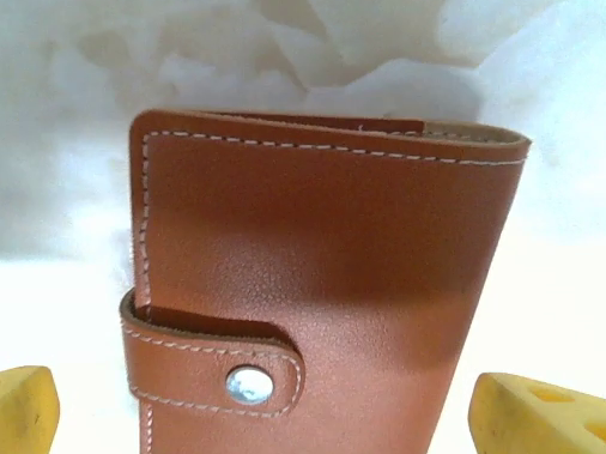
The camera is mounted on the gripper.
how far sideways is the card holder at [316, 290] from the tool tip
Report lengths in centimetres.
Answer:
1.0 centimeters right.
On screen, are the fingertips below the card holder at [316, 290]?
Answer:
Yes.
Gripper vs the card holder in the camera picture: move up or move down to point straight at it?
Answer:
Up.
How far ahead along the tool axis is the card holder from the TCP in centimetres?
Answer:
0.7 centimeters.
